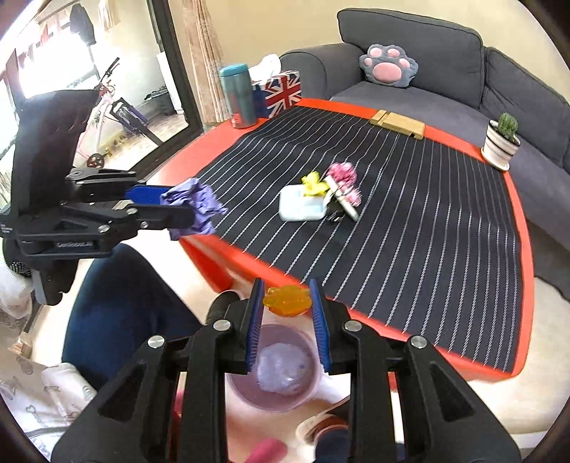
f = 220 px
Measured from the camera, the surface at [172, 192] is 152mm away.
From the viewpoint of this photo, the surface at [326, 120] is 463mm away.
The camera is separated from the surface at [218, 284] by 705mm.
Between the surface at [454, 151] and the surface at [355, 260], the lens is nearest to the surface at [355, 260].
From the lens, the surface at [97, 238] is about 92mm away.
